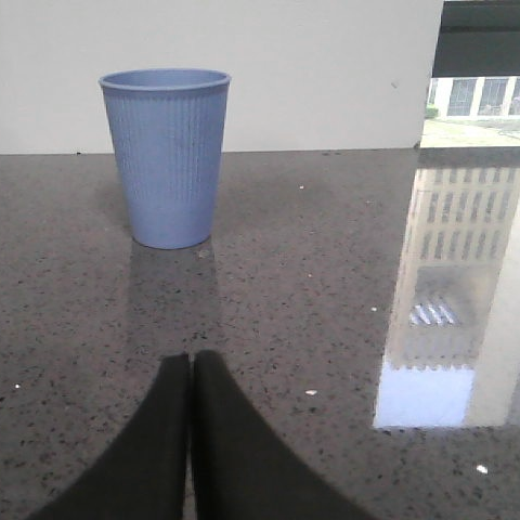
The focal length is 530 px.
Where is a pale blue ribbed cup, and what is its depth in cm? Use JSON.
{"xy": [166, 158], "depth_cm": 31.1}
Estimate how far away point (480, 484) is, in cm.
18.5
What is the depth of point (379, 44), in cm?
51.9
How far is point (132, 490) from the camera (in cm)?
6.6
